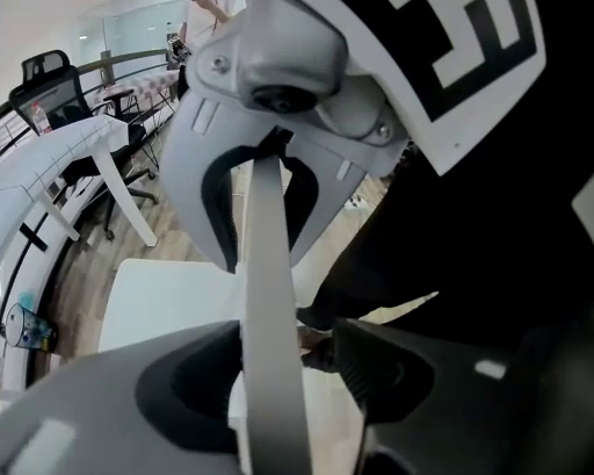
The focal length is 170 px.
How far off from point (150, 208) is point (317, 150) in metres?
1.343

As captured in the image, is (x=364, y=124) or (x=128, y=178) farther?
(x=128, y=178)

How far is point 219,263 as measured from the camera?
4.59 inches

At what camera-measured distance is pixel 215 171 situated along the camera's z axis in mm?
86

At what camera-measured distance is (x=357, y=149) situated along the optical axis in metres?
0.093

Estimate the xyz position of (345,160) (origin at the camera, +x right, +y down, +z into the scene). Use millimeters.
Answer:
(29, -46, 98)

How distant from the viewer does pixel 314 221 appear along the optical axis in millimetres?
115

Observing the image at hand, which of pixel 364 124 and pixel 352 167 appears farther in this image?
pixel 352 167

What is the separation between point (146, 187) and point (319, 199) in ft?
5.043

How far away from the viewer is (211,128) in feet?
0.230

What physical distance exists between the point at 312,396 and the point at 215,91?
0.973m

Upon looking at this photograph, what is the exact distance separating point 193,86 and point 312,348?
88.1 centimetres

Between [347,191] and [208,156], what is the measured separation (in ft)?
0.276

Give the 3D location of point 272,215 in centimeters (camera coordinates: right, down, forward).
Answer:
(-1.2, -1.0, 8.1)

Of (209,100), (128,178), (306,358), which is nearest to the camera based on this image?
(209,100)

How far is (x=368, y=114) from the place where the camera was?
2.65 inches

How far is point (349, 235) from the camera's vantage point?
120.0 centimetres

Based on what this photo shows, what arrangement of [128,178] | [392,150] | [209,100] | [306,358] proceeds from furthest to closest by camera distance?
[128,178] > [306,358] > [392,150] > [209,100]

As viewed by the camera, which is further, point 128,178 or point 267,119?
point 128,178

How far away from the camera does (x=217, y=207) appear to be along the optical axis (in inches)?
3.82

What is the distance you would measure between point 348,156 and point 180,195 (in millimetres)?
100

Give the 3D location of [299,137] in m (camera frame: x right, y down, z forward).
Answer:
(0.002, -0.054, 0.086)

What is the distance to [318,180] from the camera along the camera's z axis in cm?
10.2
